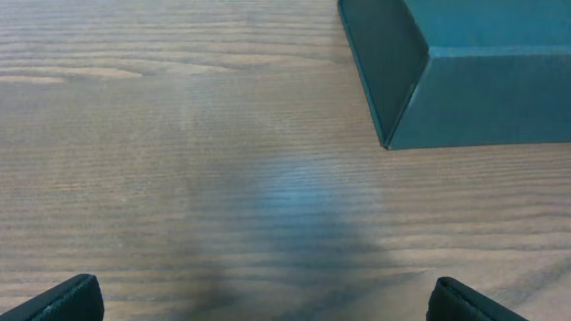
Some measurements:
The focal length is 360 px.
Depth reading at the point at 130,161? Measure in m.
~0.236 m
Which has the larger depth value, the point at 174,43 or the point at 185,216?
the point at 174,43
How far does the container at 502,58 lie from the point of view of this shot? Measure in m.
~0.197 m
